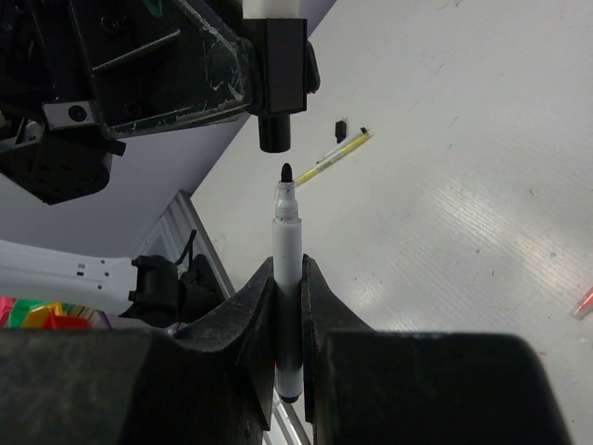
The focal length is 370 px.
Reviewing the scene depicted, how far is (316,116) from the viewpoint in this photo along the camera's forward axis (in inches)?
23.06

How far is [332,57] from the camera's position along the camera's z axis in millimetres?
609

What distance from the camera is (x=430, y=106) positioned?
456 millimetres

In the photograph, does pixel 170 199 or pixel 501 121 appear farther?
pixel 170 199

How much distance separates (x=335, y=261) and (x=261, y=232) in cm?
15.9

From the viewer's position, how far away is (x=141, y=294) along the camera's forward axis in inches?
18.47

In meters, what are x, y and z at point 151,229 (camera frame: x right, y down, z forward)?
(-0.340, 0.020, 0.811)

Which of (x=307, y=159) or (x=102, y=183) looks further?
(x=307, y=159)

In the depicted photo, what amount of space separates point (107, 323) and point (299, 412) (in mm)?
557

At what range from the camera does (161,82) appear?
12.6 cm

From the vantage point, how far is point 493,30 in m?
0.43

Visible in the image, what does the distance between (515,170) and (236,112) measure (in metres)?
0.35

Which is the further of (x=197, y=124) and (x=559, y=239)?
(x=559, y=239)

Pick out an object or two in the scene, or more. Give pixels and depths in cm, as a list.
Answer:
- yellow pen (352, 146): 51.2 cm
- small black cap (341, 129): 53.1 cm
- white-black pen (286, 255): 11.2 cm

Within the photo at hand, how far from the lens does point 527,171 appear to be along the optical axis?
35.9cm

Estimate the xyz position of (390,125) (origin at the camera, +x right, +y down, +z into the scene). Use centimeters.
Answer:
(11.6, -12.6, 48.5)

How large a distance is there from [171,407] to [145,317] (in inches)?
19.46

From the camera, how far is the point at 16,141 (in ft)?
0.75
